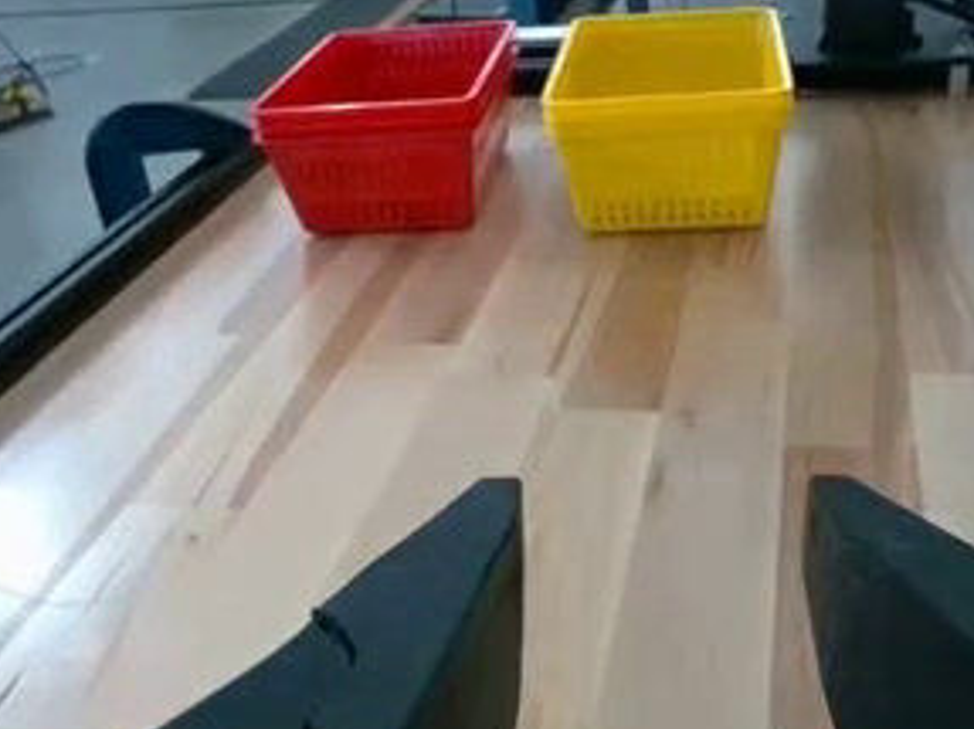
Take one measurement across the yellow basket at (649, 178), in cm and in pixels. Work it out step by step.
Physical size ≈ 11.0 cm
Edges: (548, 125), (789, 115)
Size in the image = √((789 - 548)² + (125 - 115)²) = 241 px
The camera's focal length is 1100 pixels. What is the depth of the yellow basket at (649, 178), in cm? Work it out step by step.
Depth = focal length × physical size / size in the image = 1100 × 11.0 / 241 = 50.2 cm
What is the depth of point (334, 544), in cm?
35.8
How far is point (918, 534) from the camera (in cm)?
9.1
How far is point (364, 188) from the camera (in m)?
0.560
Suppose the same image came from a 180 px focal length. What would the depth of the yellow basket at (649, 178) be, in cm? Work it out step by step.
Depth = focal length × physical size / size in the image = 180 × 11.0 / 241 = 8.2 cm
